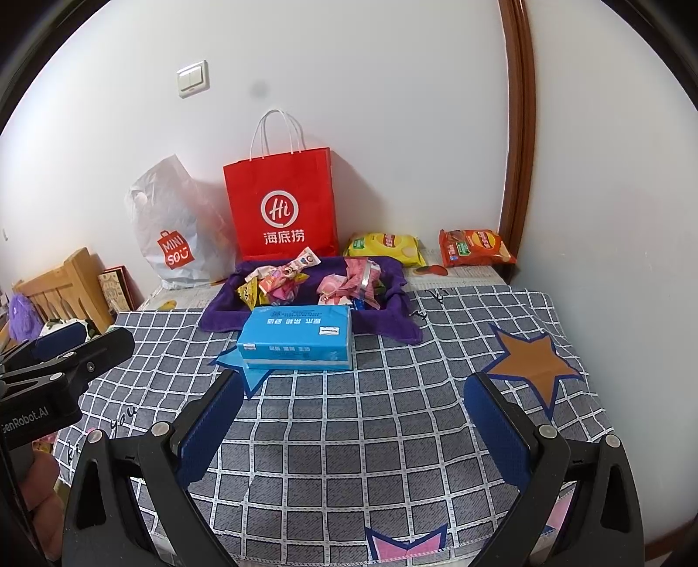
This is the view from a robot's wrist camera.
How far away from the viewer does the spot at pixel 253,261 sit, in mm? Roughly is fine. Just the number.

599

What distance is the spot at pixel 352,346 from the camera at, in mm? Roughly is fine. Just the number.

410

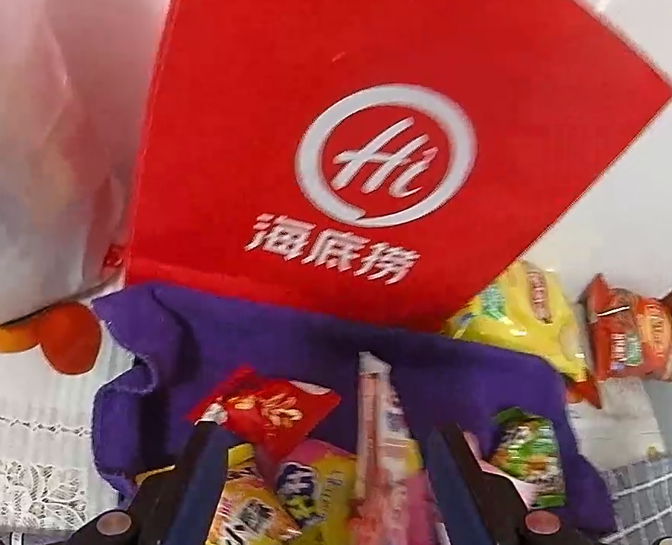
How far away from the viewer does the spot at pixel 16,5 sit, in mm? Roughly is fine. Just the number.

137

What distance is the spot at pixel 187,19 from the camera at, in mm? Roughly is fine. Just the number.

151

